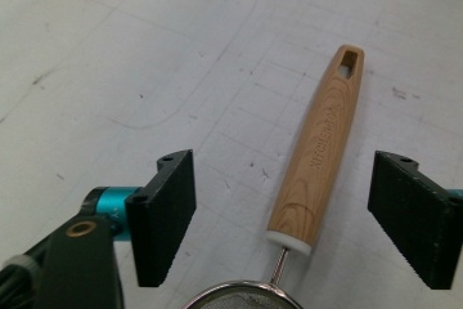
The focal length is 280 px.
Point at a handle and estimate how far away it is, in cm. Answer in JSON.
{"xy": [315, 160], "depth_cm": 12.9}
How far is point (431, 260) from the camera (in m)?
0.072
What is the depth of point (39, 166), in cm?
16.1
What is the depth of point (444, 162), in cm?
14.4
